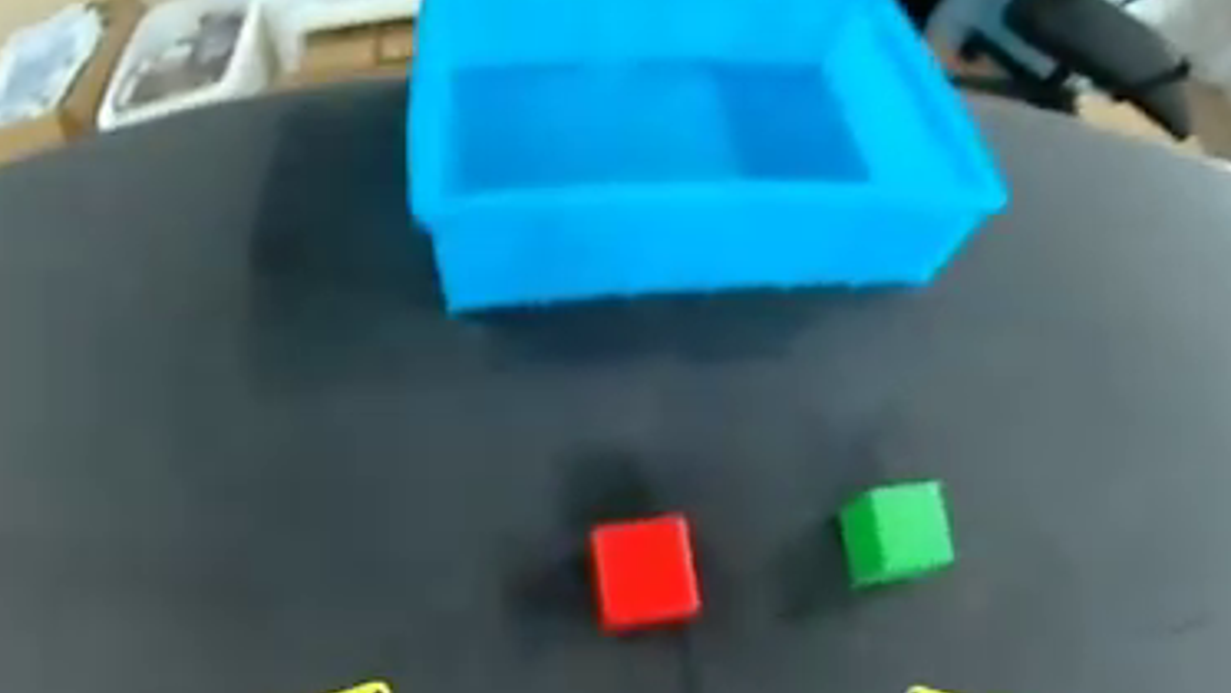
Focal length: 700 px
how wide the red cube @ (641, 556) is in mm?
31 mm

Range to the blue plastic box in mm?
320 mm

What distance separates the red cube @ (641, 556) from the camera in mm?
219 mm

